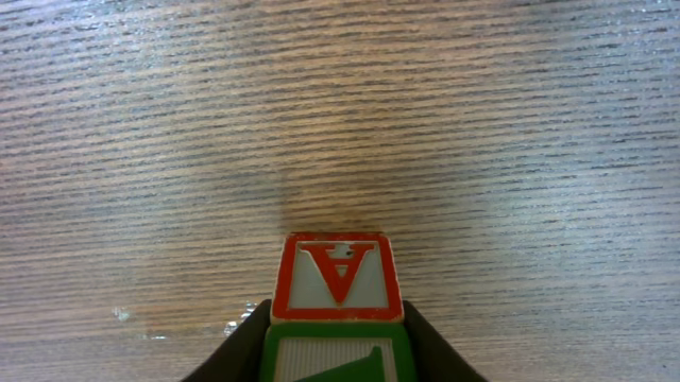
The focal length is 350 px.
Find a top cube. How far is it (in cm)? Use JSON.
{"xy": [336, 282], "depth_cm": 8.3}
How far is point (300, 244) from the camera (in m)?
0.094
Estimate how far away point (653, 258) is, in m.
0.107
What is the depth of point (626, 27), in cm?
7.3
